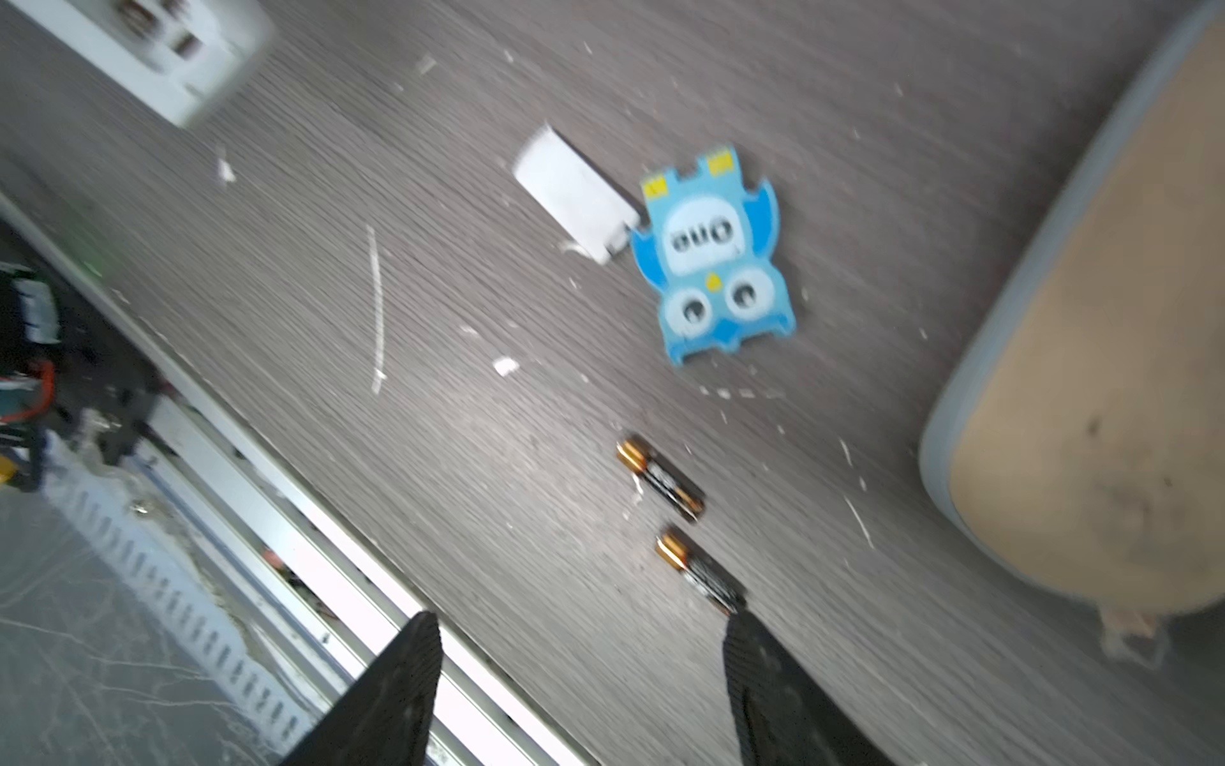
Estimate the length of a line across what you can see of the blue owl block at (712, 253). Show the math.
True size ≈ 6.4 cm
Edge pixels: (689, 174), (739, 346)
Size in the image = sqrt((739 - 689)^2 + (346 - 174)^2) = 179 px
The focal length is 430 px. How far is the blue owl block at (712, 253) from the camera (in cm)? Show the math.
Distance = focal length * true size / size in the image = 430 * 6.4 / 179 = 15.4 cm
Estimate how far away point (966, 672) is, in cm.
16.6
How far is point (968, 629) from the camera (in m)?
0.165
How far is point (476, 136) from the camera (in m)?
0.201
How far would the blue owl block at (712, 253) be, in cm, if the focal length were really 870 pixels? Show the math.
Distance = focal length * true size / size in the image = 870 * 6.4 / 179 = 31.1 cm
